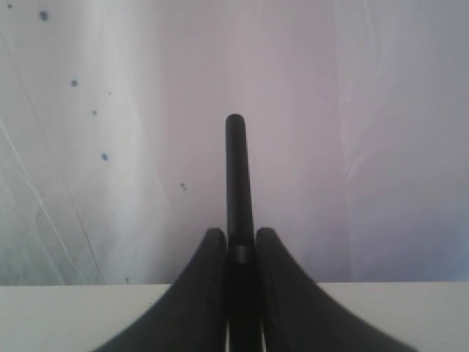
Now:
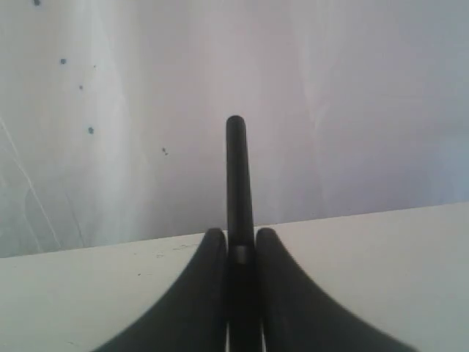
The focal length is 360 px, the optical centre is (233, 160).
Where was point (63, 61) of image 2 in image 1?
[74, 82]
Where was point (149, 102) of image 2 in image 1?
[169, 134]
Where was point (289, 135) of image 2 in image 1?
[321, 180]
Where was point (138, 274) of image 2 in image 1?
hidden
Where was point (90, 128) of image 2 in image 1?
[104, 154]
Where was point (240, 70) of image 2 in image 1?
[273, 109]
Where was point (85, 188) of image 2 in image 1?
[97, 211]
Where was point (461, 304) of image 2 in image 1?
out of view
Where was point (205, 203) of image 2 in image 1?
hidden
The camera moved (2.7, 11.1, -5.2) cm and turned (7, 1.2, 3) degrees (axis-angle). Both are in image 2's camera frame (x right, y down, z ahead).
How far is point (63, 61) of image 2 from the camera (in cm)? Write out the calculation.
Match in image 1: (74, 82)
Lens distortion: small
Without the rotation = (74, 82) rotated by (-7, -1.2, -3) degrees = (65, 135)
Disparity in y = 135 - 61 = 74 px
Pixels from centre = 135 - 160 = -25 px
Depth = (focal length × move down - pixels from centre × move ahead) / disparity = (360 × 11.1 - (-25) × (-5.2)) / 74 = (3996 - 130) / 74 = 3866 / 74 = 52.2 cm
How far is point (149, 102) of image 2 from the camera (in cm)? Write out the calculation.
Match in image 1: (169, 134)
Lens distortion: small
Without the rotation = (169, 134) rotated by (-7, -1.2, -3) degrees = (161, 182)
Disparity in y = 182 - 102 = 80 px
Pixels from centre = 182 - 160 = 22 px
Depth = (focal length × move down - pixels from centre × move ahead) / disparity = (360 × 11.1 - 22 × (-5.2)) / 80 = (3996 - (-114.4)) / 80 = 4110.4 / 80 = 51.4 cm
